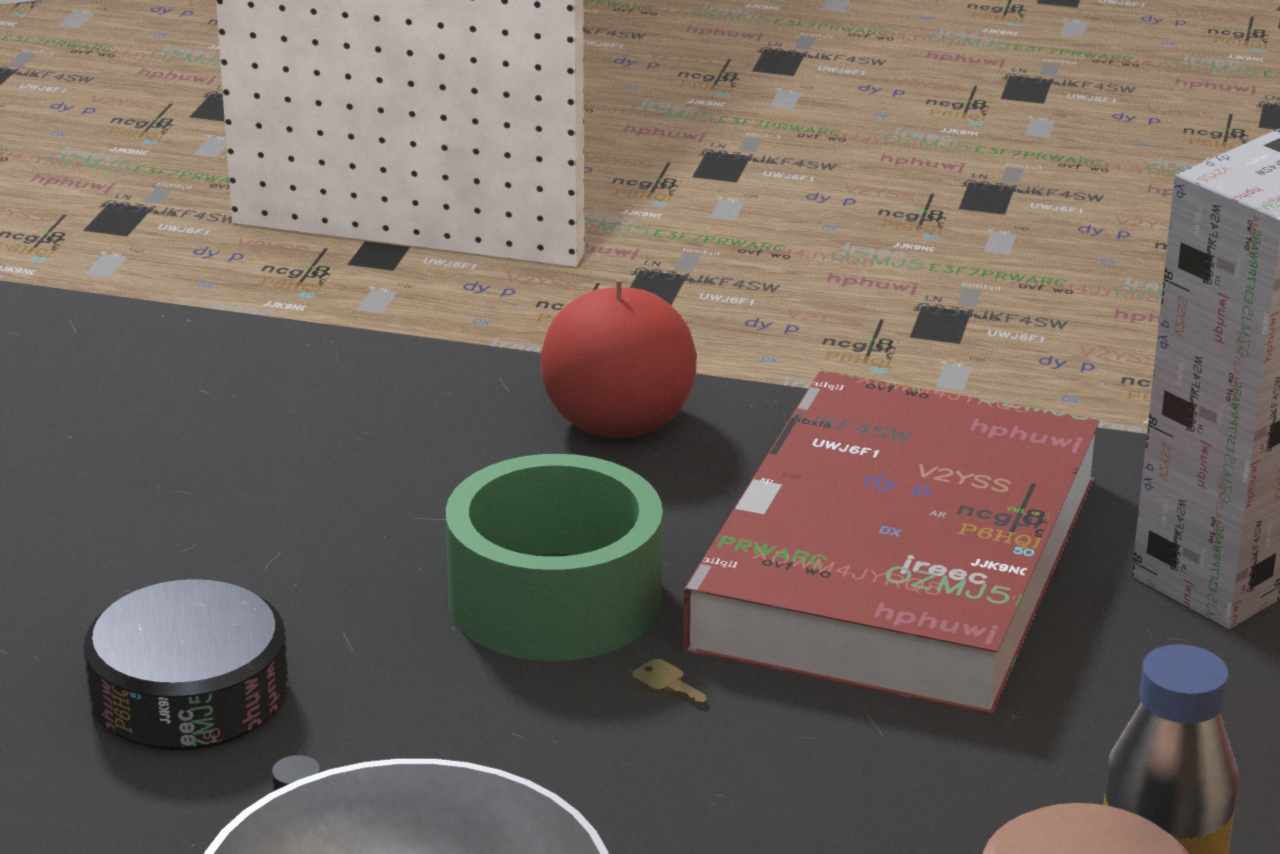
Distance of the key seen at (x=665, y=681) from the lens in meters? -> 1.29 meters
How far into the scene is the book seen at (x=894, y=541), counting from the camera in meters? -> 1.33 meters
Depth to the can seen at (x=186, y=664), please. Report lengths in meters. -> 1.24 meters
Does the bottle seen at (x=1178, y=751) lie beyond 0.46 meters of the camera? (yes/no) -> Yes
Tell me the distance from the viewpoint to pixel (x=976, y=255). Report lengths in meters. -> 3.60 meters
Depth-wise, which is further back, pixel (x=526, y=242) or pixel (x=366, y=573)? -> Pixel (x=526, y=242)
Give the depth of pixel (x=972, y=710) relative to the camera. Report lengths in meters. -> 1.28 meters
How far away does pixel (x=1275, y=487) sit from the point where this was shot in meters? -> 1.31 meters
